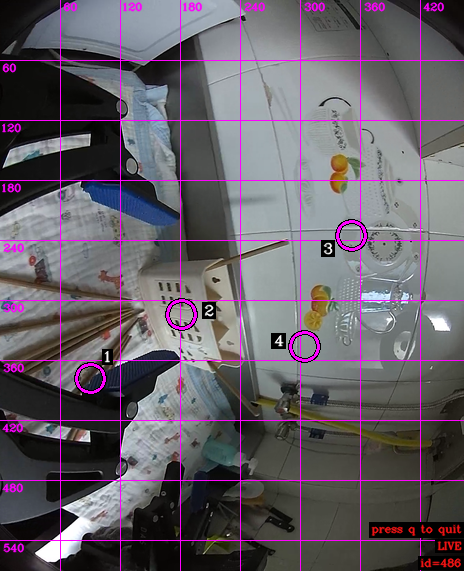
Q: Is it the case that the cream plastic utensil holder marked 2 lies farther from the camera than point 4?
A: No.
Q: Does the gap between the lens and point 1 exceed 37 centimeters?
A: No.
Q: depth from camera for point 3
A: 31.5 centimeters.
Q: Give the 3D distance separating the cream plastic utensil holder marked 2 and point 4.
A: 27.0 centimeters.
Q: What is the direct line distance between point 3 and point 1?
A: 46.6 centimeters.
